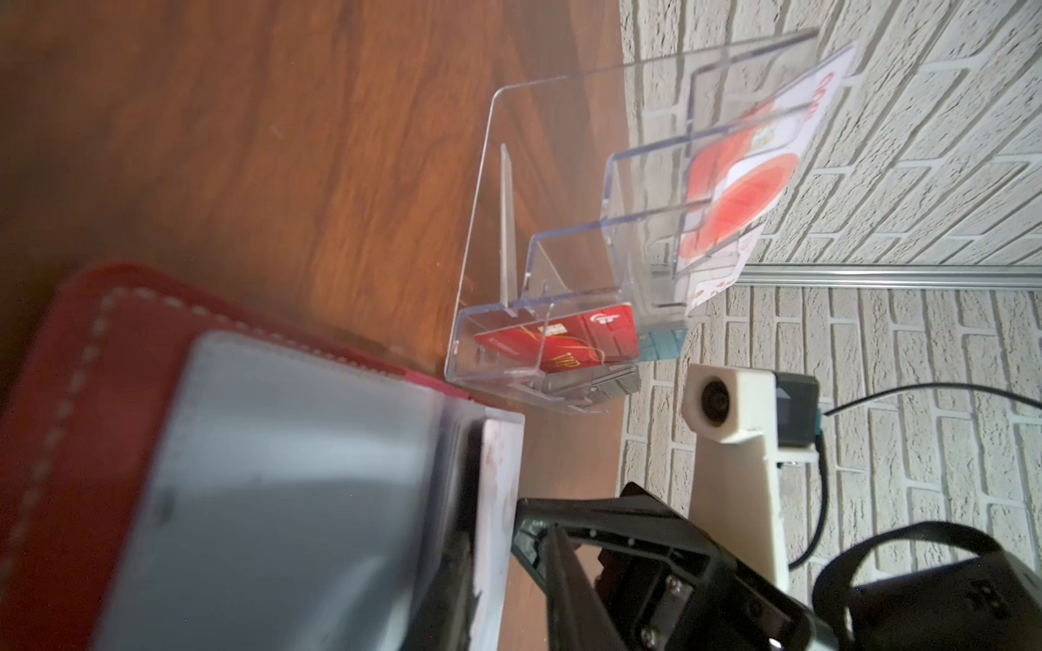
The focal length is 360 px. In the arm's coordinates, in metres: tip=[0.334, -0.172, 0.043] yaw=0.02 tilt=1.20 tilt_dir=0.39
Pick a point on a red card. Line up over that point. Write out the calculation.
Red card: pixel (591, 337)
Where the gripper would land: (424, 526)
Error right in the picture ~ 0.059 m
Error up in the picture ~ 0.045 m
Picture right, in the arm's axes = (cos(yaw), sin(yaw)) = (cos(0.02), sin(0.02)) = (1.000, 0.020)
Picture up, in the arm's axes = (-sin(yaw), cos(yaw)) = (-0.020, 1.000)
Move = error right * picture right + error up * picture up = 0.059 * (1.000, 0.020) + 0.045 * (-0.020, 1.000) = (0.058, 0.046) m
New position = tip + move = (0.334, -0.172) + (0.058, 0.046) = (0.392, -0.126) m
Distance to move = sqrt(0.058**2 + 0.046**2) = 0.074 m
Lined up to begin with (within 0.02 m)? 0.074 >= 0.02, so no
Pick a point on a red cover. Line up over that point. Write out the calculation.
Red cover: pixel (125, 321)
Where the gripper would land: (424, 526)
Error right in the picture ~ -0.056 m
Error up in the picture ~ 0.058 m
Picture right, in the arm's axes = (cos(yaw), sin(yaw)) = (cos(0.02), sin(0.02)) = (1.000, 0.020)
Picture up, in the arm's axes = (-sin(yaw), cos(yaw)) = (-0.020, 1.000)
Move = error right * picture right + error up * picture up = -0.056 * (1.000, 0.020) + 0.058 * (-0.020, 1.000) = (-0.057, 0.057) m
New position = tip + move = (0.334, -0.172) + (-0.057, 0.057) = (0.277, -0.115) m
Distance to move = sqrt((-0.057)**2 + 0.057**2) = 0.081 m
Lined up to begin with (within 0.02 m)? 0.081 >= 0.02, so no
